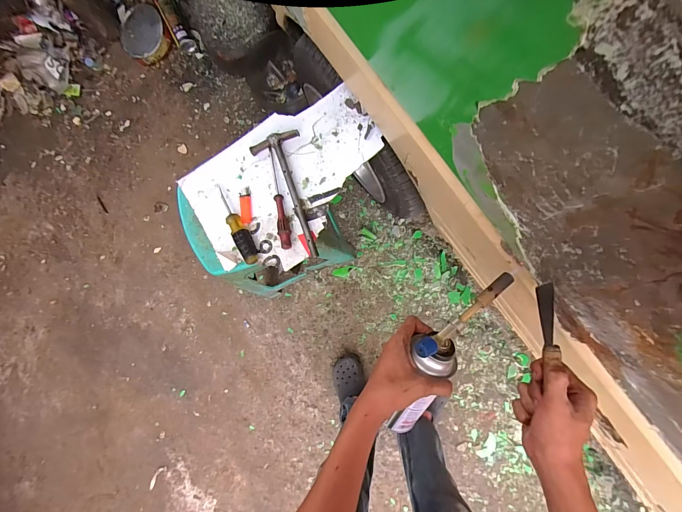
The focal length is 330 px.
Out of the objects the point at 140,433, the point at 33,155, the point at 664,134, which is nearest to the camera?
the point at 664,134

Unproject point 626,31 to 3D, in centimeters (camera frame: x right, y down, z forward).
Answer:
(13.5, -10.6, 16.1)

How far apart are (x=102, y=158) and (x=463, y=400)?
1.55 metres

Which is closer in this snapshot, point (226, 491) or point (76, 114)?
point (226, 491)

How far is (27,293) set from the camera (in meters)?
1.26

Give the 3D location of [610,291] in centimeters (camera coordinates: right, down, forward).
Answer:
(24.0, 3.2, 30.0)

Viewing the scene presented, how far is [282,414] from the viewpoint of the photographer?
3.639 feet

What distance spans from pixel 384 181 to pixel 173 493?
127.5 cm

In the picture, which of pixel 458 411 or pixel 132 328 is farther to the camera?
pixel 132 328

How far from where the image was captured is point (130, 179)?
1.23 m

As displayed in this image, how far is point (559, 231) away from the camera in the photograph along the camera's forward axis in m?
0.31

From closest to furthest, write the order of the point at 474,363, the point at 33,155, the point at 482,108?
the point at 482,108
the point at 474,363
the point at 33,155

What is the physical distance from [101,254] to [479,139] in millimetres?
1368

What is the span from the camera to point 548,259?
360 mm

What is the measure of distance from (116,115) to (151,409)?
111.8cm

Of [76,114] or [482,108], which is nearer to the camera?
[482,108]

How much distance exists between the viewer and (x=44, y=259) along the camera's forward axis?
1253mm

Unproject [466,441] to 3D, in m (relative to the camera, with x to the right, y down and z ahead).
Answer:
(0.388, 0.579, 1.037)

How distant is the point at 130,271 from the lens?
121.8cm

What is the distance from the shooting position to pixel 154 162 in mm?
1223

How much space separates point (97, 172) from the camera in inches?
49.12

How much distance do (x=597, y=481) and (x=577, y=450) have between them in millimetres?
944

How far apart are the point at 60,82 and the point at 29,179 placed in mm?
397
